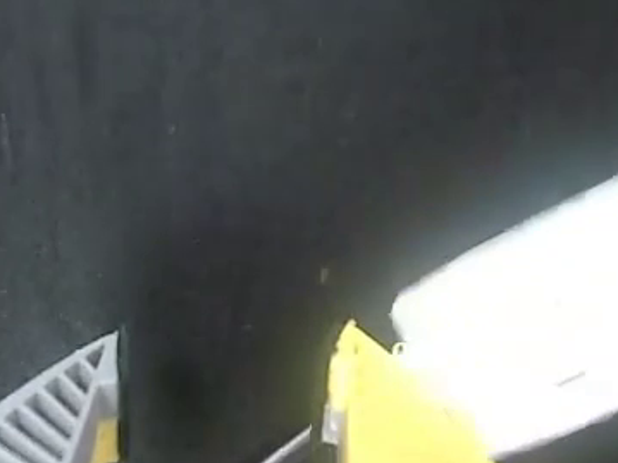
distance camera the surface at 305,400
5.5 inches.
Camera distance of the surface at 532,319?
5.2 inches.
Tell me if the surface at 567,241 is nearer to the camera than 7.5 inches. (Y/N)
Y.
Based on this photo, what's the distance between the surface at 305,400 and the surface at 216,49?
2.5 inches.
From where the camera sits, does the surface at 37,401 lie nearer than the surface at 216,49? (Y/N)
Y.
